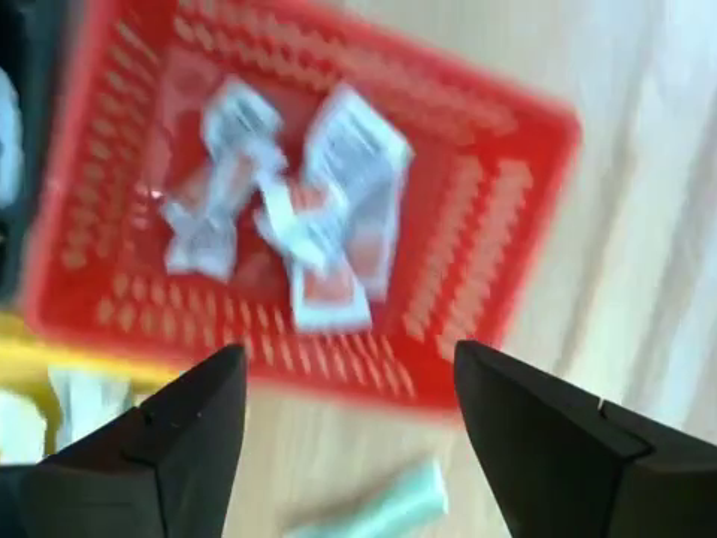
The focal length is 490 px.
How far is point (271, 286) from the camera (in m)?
0.201
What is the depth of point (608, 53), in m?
0.209
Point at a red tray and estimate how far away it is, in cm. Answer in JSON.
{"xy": [493, 136], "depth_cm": 17.8}
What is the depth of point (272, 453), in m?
0.224
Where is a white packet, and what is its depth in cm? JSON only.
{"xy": [241, 117], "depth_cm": 17.5}
